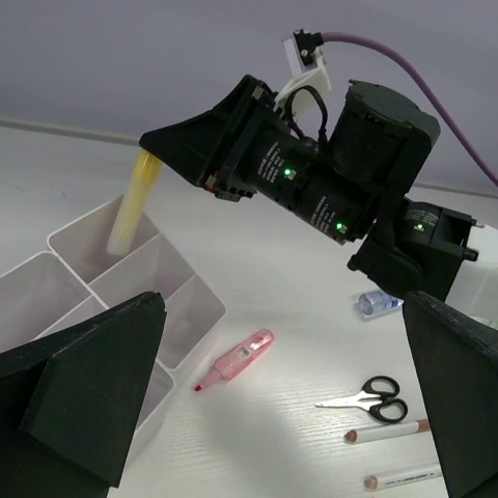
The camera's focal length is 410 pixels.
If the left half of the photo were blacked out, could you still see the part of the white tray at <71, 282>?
no
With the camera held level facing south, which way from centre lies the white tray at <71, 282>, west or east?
east
